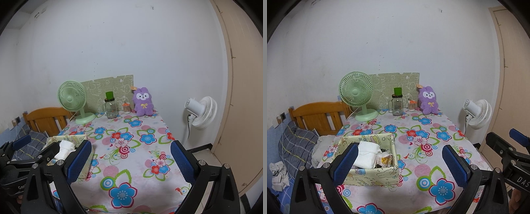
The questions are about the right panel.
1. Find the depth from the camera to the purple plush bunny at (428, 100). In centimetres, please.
The purple plush bunny at (428, 100) sits about 69 centimetres away.
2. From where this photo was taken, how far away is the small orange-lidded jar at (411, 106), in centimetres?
Looks like 74 centimetres.
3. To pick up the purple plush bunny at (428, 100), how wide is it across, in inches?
Around 5 inches across.
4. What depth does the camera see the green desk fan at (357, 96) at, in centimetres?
53 centimetres or so.
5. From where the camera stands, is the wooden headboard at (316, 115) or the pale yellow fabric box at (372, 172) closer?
The pale yellow fabric box is in front.
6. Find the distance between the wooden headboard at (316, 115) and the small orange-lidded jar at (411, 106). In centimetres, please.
Somewhere around 91 centimetres.
